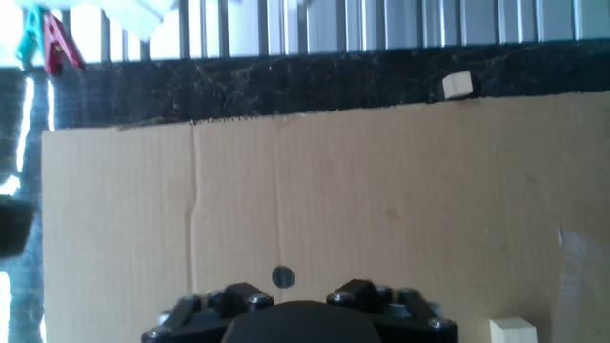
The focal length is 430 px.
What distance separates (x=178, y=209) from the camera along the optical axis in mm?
422

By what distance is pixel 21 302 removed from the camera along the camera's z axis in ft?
1.366

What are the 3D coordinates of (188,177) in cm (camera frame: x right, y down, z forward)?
(-11.9, 1.0, 42.7)

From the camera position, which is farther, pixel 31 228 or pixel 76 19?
pixel 76 19

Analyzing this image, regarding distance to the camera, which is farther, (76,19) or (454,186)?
(76,19)

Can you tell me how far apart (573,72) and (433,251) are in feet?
0.777

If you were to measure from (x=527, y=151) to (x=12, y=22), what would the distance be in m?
0.550

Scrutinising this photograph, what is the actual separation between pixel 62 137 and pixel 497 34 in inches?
18.05

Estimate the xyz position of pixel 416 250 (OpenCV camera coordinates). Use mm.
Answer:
(105, 79, 415)

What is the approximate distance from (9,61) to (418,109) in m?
0.428

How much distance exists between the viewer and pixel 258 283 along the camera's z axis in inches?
16.24

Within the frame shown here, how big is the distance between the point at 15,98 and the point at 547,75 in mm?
548

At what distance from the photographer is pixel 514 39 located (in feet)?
1.485

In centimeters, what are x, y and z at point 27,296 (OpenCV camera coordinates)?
(-27.1, 12.5, 41.7)

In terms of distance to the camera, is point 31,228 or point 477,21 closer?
point 31,228

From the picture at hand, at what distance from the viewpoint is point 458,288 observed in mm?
411

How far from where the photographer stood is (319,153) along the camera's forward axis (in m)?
0.430

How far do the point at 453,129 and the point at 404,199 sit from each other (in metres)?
0.087

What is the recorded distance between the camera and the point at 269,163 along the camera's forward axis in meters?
0.429

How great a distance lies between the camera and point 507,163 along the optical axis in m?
0.428

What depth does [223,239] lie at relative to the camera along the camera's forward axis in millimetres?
418
